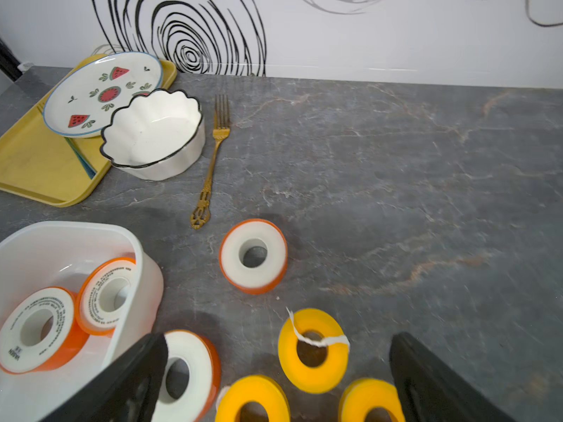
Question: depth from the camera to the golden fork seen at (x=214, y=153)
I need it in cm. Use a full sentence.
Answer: The camera is separated from the golden fork seen at (x=214, y=153) by 33.6 cm.

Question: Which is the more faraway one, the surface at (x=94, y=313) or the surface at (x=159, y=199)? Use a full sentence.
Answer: Seen from the camera, of the surface at (x=94, y=313) and the surface at (x=159, y=199) the further one is the surface at (x=159, y=199).

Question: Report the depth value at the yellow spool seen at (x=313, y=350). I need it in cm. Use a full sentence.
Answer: The distance between the lens and the yellow spool seen at (x=313, y=350) is 21.9 cm.

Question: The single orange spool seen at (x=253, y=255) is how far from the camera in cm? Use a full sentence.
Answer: Relative to the camera, the single orange spool seen at (x=253, y=255) sits at a depth of 26.9 cm.

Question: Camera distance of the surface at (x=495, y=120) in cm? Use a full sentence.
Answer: In camera coordinates, the surface at (x=495, y=120) has a depth of 33.3 cm.

